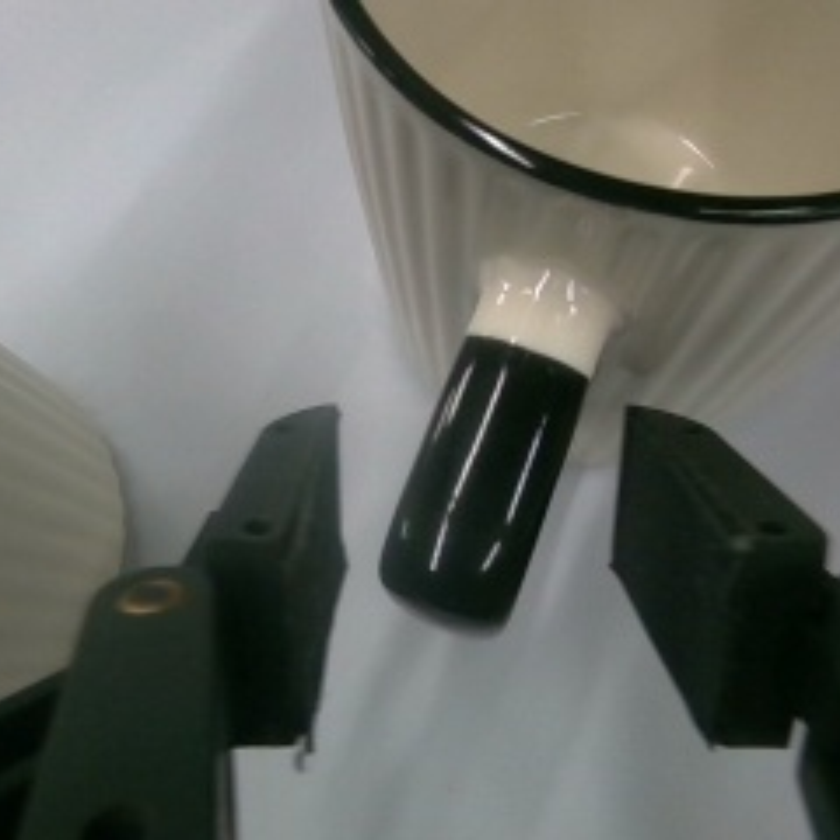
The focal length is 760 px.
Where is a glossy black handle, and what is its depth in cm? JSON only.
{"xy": [481, 484], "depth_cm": 7.6}
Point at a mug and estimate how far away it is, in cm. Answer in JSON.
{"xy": [764, 204], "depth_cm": 6.5}
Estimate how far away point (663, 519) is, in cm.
8.7
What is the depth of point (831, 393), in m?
0.159
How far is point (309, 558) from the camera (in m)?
0.079
